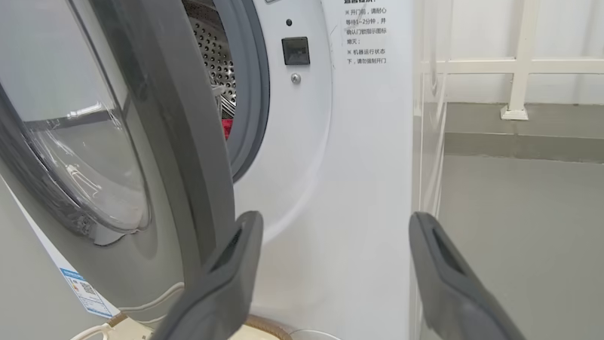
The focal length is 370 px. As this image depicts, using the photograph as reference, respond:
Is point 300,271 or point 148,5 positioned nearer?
point 148,5

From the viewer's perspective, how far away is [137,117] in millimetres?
180

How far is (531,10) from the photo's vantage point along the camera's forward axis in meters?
0.977

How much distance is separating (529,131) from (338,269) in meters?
0.914

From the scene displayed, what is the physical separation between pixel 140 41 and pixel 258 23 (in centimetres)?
16.1

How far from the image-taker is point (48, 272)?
34.62 inches

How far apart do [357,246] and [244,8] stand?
0.234 meters

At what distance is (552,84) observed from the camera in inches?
45.08

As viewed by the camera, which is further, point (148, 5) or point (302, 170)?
point (302, 170)

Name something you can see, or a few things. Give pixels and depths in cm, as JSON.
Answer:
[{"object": "white railing", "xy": [595, 65], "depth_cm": 98.2}, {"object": "door", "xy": [158, 118], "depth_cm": 17.9}, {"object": "white washing machine", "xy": [355, 193], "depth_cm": 32.9}]

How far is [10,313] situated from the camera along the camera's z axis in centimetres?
77.0

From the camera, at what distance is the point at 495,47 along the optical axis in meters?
1.097

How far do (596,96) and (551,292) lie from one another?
838 millimetres

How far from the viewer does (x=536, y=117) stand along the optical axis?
109.9cm

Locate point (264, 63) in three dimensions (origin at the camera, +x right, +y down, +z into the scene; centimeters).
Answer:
(-3.2, -9.1, 32.7)

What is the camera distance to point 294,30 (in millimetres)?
301

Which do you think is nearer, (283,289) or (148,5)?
(148,5)

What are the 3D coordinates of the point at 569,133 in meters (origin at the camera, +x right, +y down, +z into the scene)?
(0.744, -0.104, 0.980)
